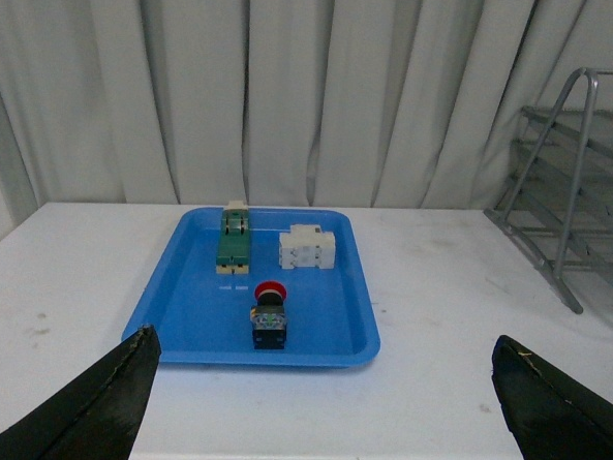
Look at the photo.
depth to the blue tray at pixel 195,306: 52.1 cm
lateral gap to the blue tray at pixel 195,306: left by 11.7 cm
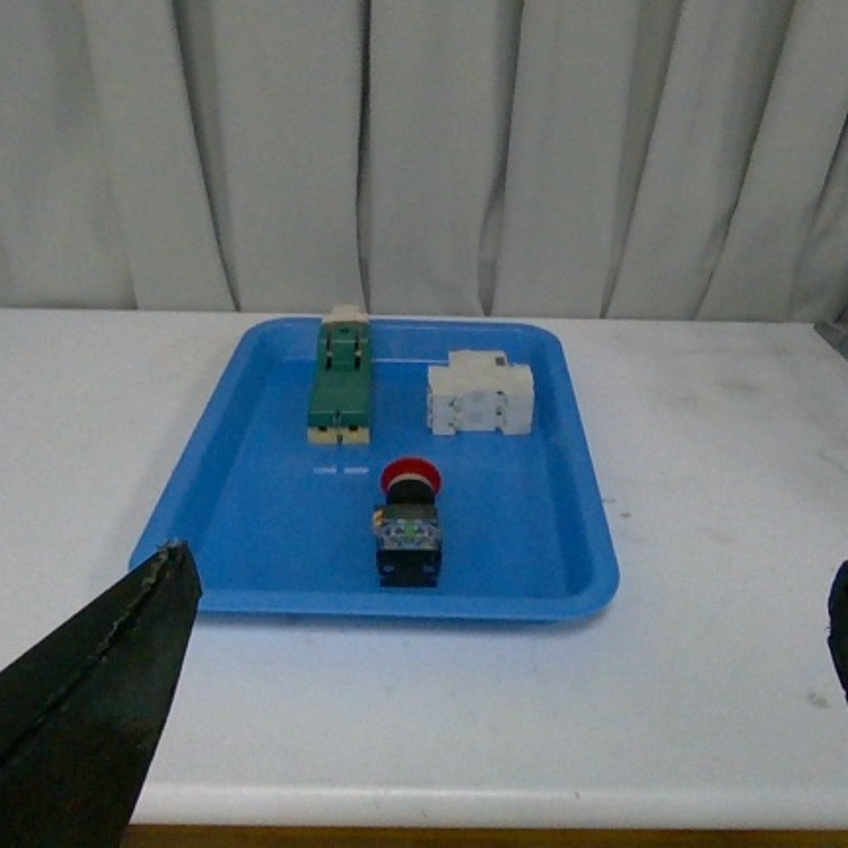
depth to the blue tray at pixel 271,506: 52.0 cm
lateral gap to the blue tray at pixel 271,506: left by 11.4 cm
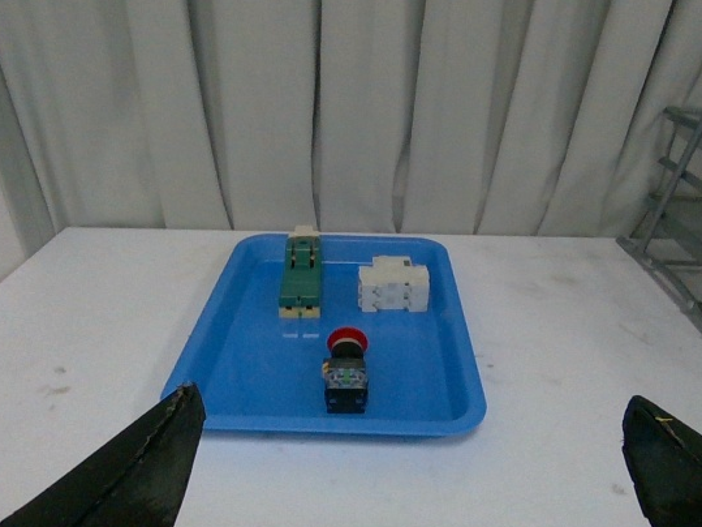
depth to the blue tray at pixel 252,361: 51.7 cm
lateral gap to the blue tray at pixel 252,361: left by 11.3 cm
